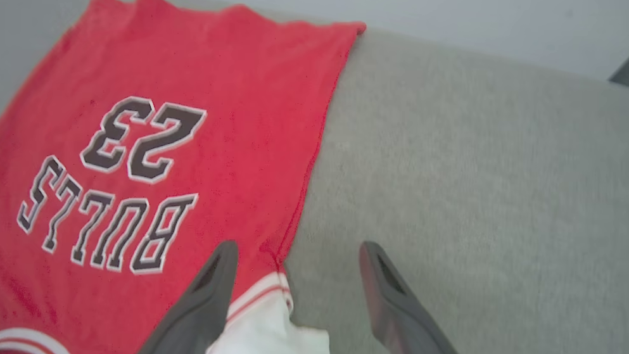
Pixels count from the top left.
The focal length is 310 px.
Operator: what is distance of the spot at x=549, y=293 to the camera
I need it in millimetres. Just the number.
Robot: 207
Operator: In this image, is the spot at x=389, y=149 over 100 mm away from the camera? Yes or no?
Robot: yes
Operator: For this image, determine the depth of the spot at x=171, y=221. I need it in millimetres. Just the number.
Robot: 232
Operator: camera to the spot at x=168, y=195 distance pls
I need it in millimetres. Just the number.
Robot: 243
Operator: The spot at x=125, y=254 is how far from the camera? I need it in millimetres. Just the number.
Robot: 224
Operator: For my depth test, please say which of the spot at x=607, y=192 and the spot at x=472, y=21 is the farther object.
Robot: spot at x=472, y=21
